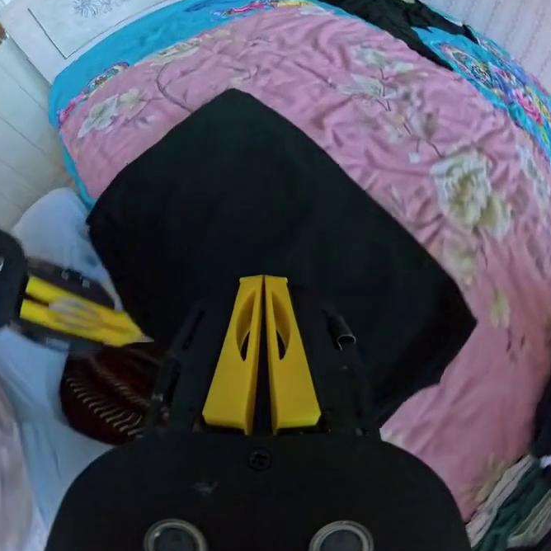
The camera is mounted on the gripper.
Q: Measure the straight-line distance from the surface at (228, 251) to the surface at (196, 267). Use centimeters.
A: 3.9 cm.
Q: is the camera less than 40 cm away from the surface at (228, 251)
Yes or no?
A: Yes.
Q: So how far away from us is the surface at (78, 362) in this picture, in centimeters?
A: 29.8 cm.
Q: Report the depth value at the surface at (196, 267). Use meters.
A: 0.237 m.
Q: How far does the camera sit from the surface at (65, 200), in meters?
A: 0.302 m.
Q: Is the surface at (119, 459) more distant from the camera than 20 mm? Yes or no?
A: Yes.
